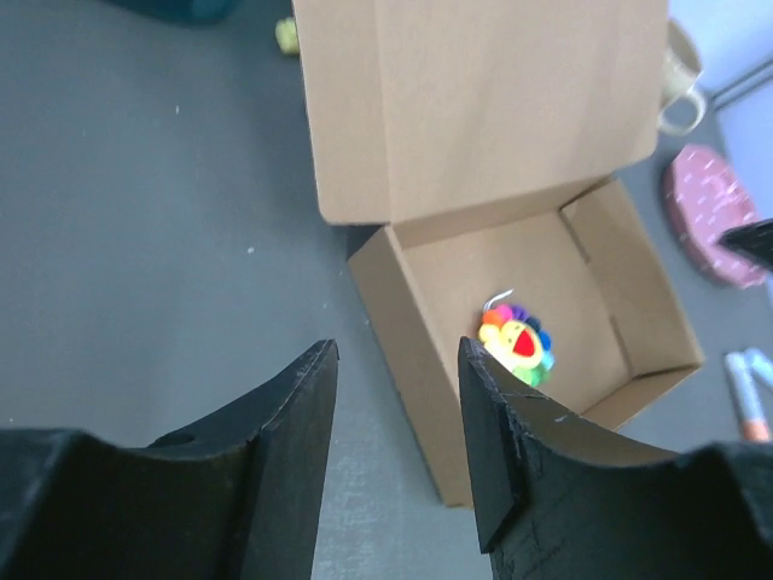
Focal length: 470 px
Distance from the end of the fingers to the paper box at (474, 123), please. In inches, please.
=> 8.3 in.
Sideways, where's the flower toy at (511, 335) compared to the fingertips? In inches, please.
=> 3.5 in right.
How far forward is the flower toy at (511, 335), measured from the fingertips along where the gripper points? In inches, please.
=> 5.0 in.
